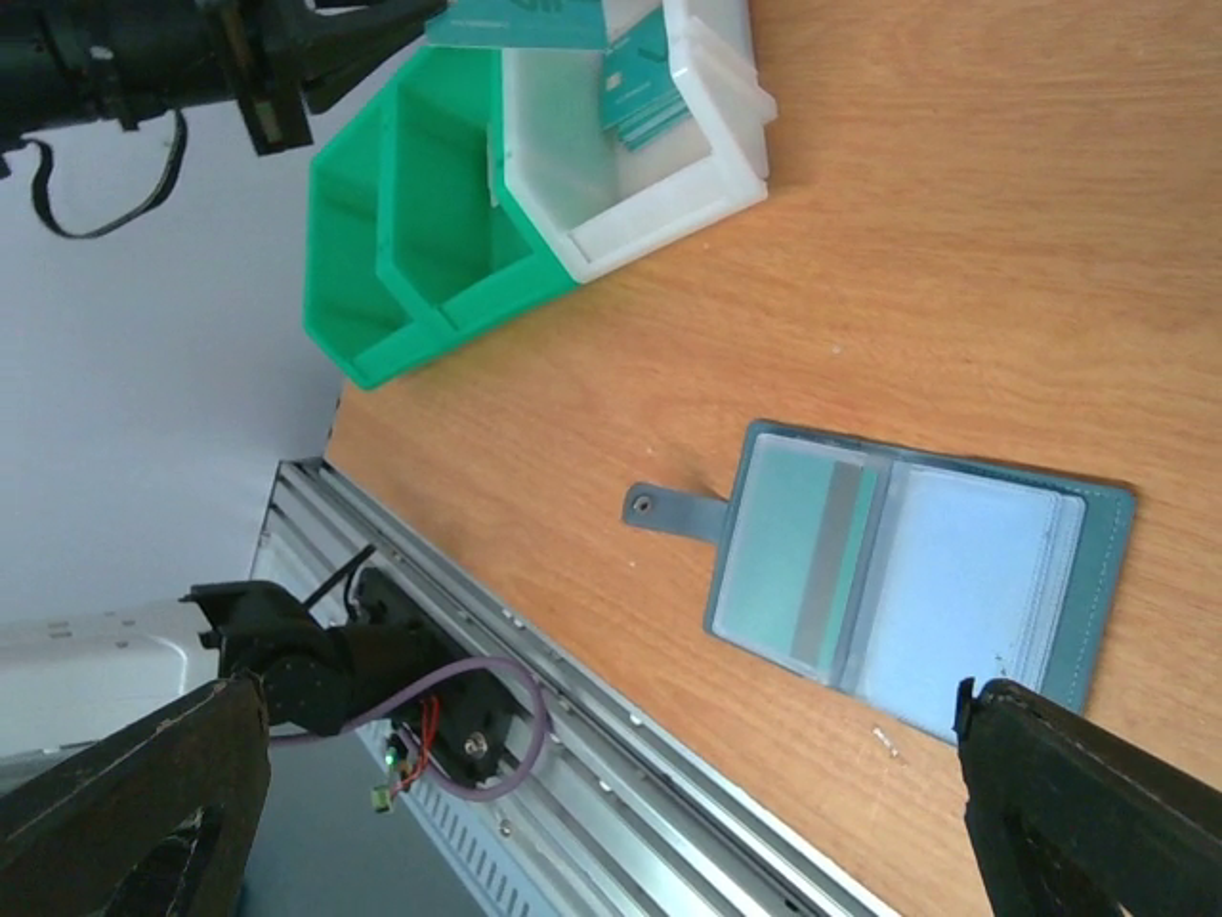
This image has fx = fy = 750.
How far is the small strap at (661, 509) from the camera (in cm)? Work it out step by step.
Actual size ≈ 5.0 cm
Edges: (624, 501), (725, 523)
Apparent size = √((725 - 624)² + (523 - 501)²) = 103 px
Distance = focal length · actual size / apparent size = 750 · 5.0 / 103 = 36.4 cm
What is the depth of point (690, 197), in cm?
35.3
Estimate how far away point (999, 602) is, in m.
0.266
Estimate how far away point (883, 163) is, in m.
0.327
